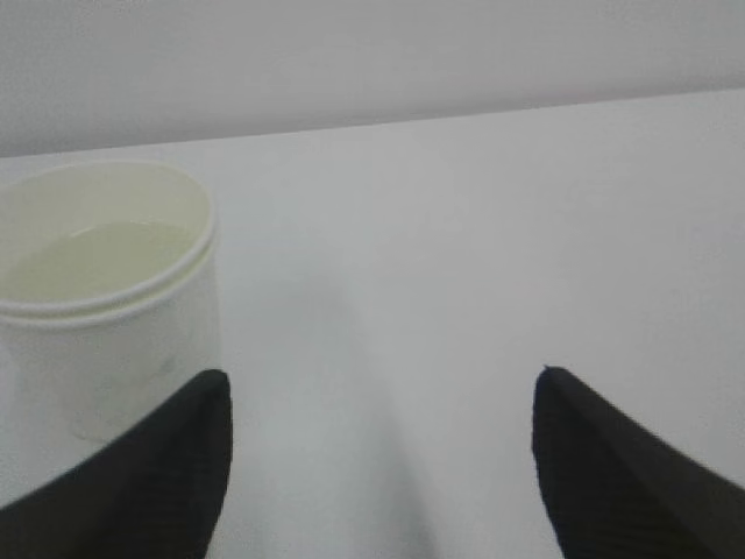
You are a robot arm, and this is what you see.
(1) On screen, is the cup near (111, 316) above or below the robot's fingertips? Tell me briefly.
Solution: The cup near (111, 316) appears above the robot's fingertips in the shot.
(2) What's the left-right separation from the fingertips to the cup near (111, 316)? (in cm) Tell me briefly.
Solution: From here, 6.9 centimeters left.
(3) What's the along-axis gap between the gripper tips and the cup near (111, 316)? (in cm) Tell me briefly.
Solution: Around 3.0 centimeters forward.
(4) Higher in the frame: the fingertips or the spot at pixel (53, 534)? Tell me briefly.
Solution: The fingertips are higher in the frame.
